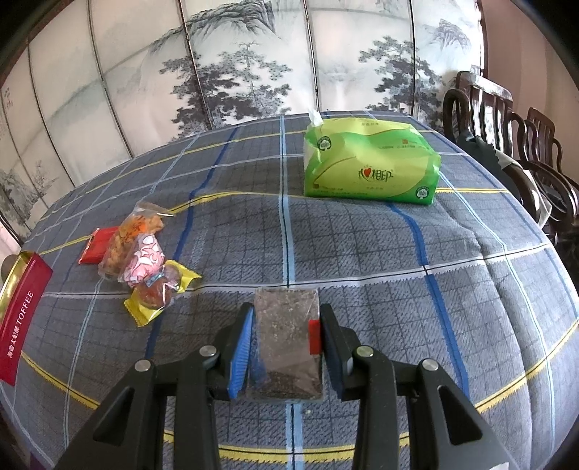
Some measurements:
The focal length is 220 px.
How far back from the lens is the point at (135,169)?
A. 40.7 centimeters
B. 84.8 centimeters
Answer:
A.
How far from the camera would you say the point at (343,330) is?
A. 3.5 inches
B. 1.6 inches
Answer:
A.
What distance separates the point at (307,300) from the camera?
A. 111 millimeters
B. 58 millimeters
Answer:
A.
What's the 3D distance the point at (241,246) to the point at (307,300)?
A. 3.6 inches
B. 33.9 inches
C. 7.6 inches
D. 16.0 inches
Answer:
A.
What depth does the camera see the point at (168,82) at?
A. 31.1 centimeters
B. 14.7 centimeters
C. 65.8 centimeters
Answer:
C.
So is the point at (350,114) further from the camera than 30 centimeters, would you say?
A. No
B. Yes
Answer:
B.
